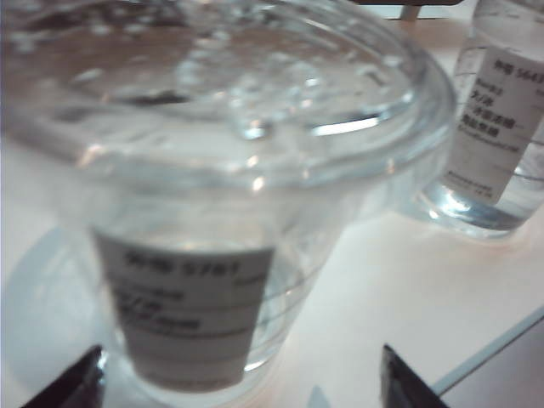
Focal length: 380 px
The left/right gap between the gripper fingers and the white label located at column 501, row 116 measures 10.6 cm to the right.
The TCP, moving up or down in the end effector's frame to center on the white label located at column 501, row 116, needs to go 3.0 cm up.
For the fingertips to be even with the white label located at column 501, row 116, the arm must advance 10.5 cm.
